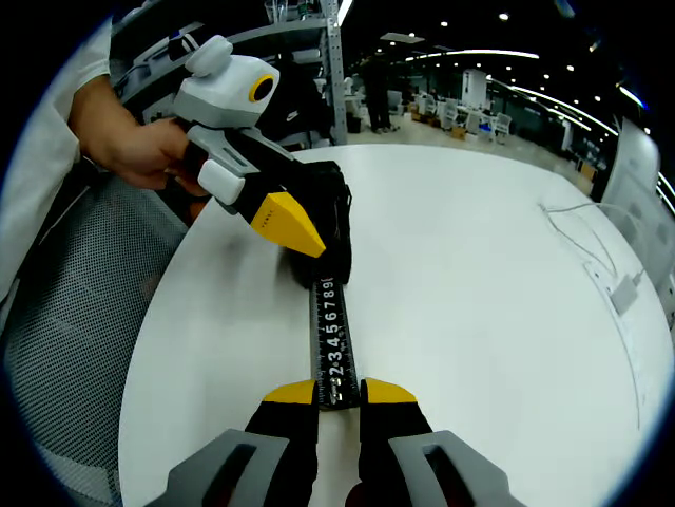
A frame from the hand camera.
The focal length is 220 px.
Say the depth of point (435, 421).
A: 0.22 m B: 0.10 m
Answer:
B: 0.10 m
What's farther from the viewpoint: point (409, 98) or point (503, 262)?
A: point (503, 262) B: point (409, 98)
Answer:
B: point (409, 98)
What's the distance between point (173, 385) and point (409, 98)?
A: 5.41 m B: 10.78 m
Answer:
A: 5.41 m
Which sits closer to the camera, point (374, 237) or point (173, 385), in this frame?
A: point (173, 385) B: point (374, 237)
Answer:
A: point (173, 385)
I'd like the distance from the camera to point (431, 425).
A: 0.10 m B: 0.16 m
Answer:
A: 0.10 m
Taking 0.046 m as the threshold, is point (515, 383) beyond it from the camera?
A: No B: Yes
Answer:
B: Yes
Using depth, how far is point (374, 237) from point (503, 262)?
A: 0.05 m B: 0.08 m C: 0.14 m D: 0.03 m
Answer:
C: 0.14 m
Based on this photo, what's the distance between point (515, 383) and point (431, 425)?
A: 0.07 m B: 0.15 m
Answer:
A: 0.07 m
